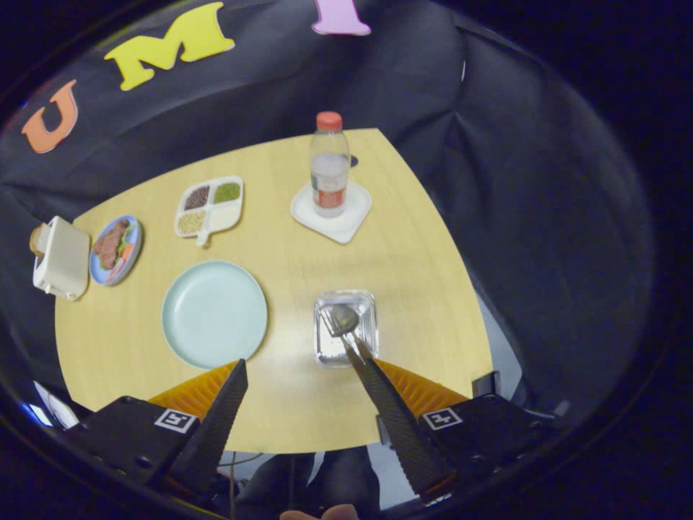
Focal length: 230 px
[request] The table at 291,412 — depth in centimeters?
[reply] About 27.2 centimeters.
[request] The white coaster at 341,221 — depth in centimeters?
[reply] About 43.2 centimeters.
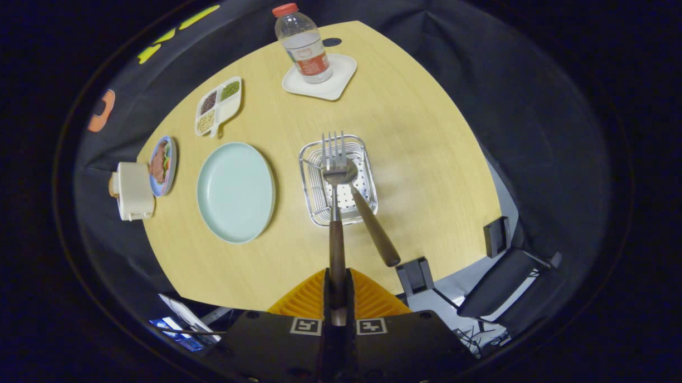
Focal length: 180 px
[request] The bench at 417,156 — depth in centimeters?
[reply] About 26.2 centimeters.
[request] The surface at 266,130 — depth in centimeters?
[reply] About 30.5 centimeters.
